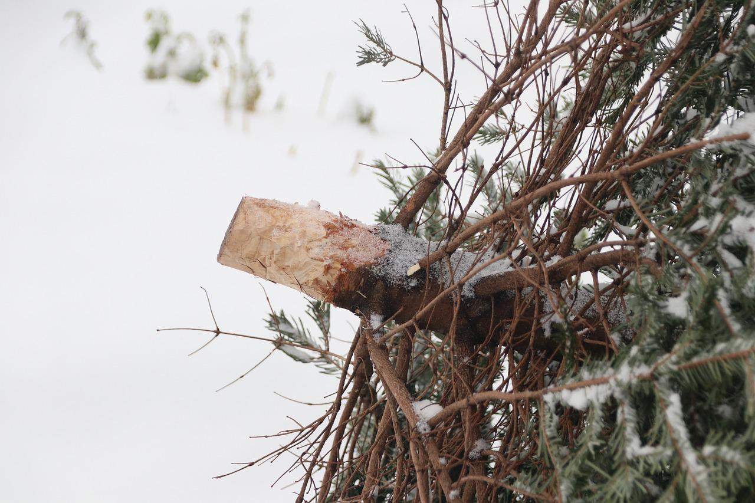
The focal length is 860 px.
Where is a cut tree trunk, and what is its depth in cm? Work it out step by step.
Position in the image: (368, 273)
Endpoints: (232, 224), (595, 336)
Size in the image = √((595 − 232)² + (336 − 224)²) = 380 px
Actual size ≈ 38.0 cm
Distance = focal length × actual size ÷ size in the image = 860 × 38.0 ÷ 380 = 86.0 cm
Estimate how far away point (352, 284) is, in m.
0.850
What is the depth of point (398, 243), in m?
0.881
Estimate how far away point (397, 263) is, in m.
0.862
